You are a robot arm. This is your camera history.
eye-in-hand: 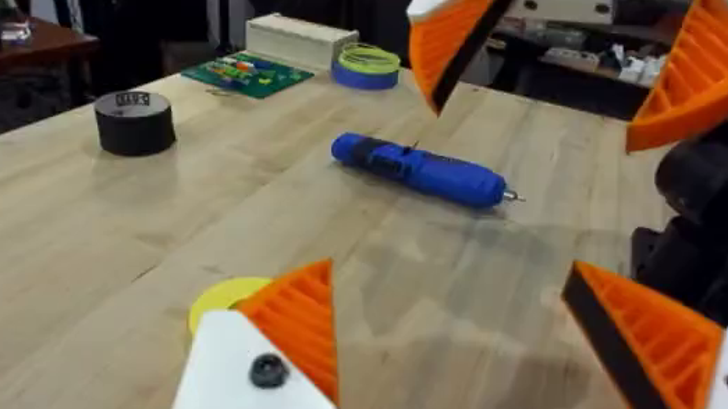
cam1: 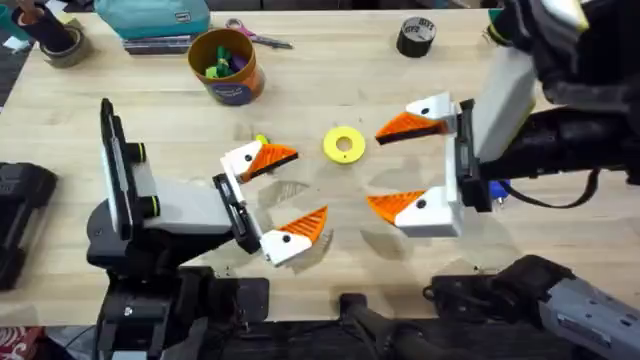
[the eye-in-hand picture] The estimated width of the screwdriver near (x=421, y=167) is 46mm.
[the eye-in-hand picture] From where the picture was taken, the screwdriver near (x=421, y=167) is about 559mm away.
